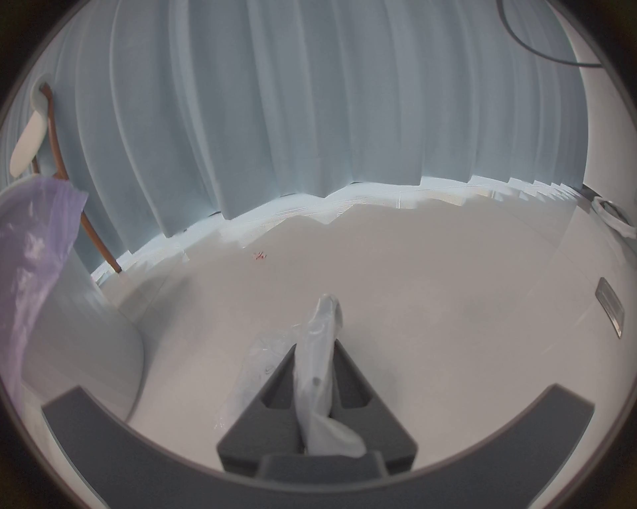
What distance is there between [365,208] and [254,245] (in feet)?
0.819

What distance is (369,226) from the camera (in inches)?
12.19

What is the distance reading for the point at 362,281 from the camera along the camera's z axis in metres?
0.209

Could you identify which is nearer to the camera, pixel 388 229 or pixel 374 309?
pixel 374 309

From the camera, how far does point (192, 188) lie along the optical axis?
0.371 meters

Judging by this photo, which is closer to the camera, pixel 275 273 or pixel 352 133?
pixel 275 273

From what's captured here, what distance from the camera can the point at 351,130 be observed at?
13.76 inches

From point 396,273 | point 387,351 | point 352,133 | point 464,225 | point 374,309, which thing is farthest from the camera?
point 352,133

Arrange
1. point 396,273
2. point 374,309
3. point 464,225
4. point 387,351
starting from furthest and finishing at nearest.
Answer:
point 464,225 > point 396,273 > point 374,309 > point 387,351

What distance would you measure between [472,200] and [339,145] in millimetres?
395

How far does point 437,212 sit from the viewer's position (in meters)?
0.329

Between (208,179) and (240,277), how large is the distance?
0.309 m

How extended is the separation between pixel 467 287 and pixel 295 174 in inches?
16.19

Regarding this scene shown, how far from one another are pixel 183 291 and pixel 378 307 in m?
0.306

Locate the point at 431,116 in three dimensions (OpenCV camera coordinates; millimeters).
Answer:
(266, -321, 284)

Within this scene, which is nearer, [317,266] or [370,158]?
[317,266]

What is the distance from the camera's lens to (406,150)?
33.9 cm

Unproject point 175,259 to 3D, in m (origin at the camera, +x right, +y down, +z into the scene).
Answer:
(-0.344, 0.011, 0.341)

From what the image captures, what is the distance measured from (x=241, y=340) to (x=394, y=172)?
458 mm

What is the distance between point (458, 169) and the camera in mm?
366

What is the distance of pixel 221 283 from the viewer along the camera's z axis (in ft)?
0.817

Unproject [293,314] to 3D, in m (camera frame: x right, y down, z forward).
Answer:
(-0.027, 0.067, 0.185)

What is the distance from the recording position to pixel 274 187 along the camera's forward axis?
42.0 centimetres
